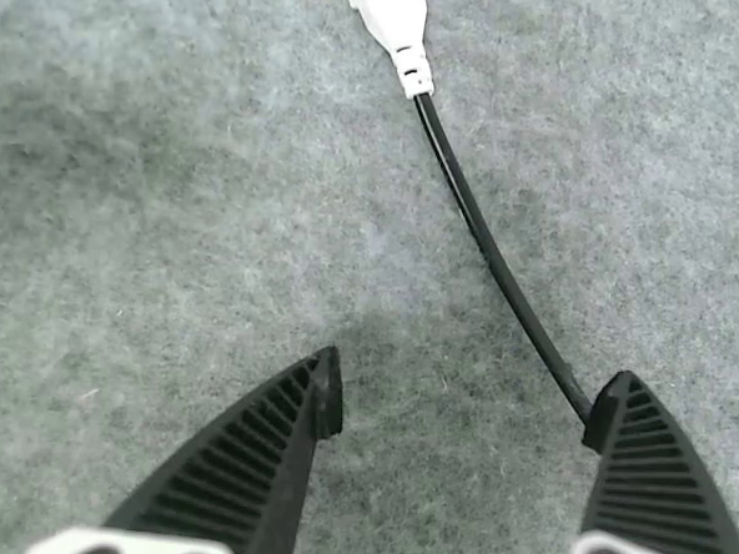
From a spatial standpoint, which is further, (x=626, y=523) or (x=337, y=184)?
(x=337, y=184)

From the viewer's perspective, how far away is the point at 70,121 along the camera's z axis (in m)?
0.148

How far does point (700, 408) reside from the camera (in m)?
0.189

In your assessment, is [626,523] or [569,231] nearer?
[626,523]

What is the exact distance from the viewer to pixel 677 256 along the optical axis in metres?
0.196

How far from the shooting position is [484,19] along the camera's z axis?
0.620ft

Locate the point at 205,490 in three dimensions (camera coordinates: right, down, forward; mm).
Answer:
(-25, 33, 88)

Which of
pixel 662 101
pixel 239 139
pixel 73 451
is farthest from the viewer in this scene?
pixel 662 101

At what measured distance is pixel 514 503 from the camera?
0.539ft

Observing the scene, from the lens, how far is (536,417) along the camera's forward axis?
0.171 meters

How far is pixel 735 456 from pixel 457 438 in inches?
3.99

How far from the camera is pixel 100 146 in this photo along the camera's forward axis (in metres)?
0.149

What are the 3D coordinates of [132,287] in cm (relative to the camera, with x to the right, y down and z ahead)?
(-6.0, 0.3, 14.6)

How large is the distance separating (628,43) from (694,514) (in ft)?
0.582

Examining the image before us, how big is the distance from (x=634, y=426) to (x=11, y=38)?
174 millimetres

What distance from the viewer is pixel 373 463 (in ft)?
0.508

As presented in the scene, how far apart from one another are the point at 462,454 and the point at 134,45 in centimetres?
14.6

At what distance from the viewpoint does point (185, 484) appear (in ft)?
0.291

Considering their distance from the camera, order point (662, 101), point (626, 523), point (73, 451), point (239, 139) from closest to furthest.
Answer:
point (626, 523)
point (73, 451)
point (239, 139)
point (662, 101)

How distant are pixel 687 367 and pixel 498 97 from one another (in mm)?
109

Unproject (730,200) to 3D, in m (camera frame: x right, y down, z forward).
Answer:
(0.132, -0.028, 0.207)

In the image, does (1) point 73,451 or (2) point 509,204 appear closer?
(1) point 73,451

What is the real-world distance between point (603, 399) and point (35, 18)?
16.9 centimetres
